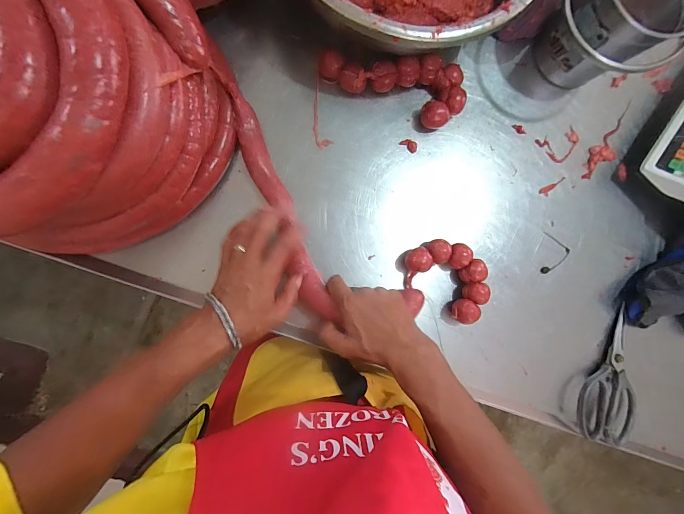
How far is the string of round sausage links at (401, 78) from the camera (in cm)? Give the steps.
Edges: (327, 49), (460, 113)
Actual span ≈ 20.2 cm
Span in pixels = √((460 − 327)² + (113 − 49)²) = 148 px
Focal length ≈ 330 px
Distance from the camera = focal length × actual span ÷ span in pixels = 330 × 20.2 ÷ 148 = 45.0 cm
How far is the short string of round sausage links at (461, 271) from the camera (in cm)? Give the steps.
Edges: (401, 290), (490, 290)
Actual span ≈ 12.5 cm
Span in pixels = 490 − 401 = 89 px
Distance from the camera = focal length × actual span ÷ span in pixels = 330 × 12.5 ÷ 89 = 46.3 cm
